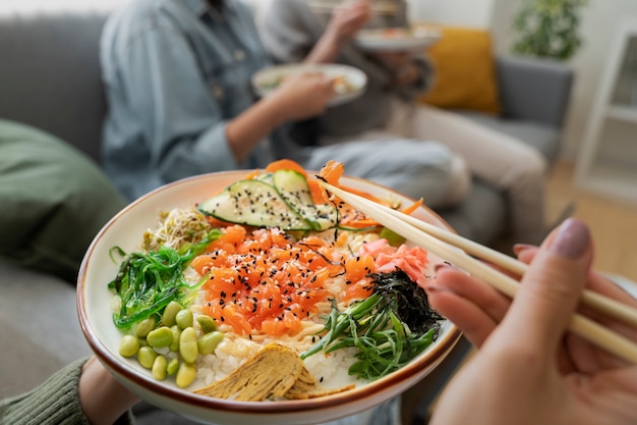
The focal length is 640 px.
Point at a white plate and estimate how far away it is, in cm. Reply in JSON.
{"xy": [330, 70], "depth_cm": 134.3}
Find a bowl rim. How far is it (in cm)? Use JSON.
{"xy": [247, 406], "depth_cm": 43.4}
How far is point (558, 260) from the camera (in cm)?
39.0
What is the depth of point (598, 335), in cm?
39.6
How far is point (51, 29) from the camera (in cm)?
111.1
